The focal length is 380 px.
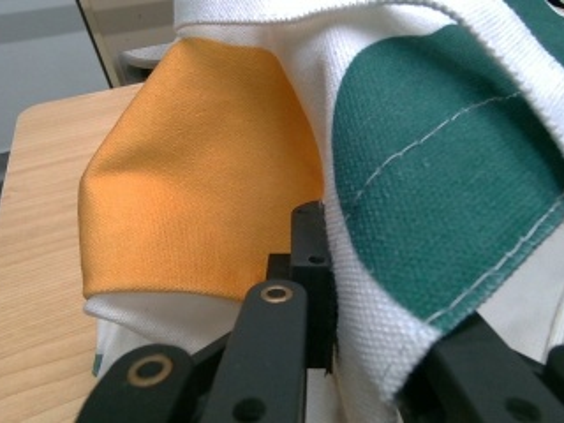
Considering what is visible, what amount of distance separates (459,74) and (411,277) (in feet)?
0.164

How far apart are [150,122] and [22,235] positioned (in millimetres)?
206

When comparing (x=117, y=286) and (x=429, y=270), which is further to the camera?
(x=117, y=286)

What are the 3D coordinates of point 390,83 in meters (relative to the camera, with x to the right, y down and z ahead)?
(0.024, -0.029, 0.085)

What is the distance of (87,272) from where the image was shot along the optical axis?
0.461ft

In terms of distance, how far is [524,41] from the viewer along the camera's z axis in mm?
75

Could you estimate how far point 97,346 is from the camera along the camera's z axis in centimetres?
21.2

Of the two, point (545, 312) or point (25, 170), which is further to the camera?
point (25, 170)

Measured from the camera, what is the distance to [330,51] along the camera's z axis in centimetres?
9.6

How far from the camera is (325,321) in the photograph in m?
0.081

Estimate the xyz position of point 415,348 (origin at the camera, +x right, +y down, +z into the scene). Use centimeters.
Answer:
(2.2, 2.3, 6.2)

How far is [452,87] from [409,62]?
1.2 centimetres

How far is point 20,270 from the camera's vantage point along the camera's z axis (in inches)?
10.51

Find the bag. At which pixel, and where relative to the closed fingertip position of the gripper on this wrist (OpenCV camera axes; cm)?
(448, 177), offset (1.9, -1.4, -4.1)

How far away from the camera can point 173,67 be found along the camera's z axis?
0.506 feet

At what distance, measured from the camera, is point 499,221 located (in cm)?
6.7

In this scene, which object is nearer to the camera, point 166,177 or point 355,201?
point 355,201
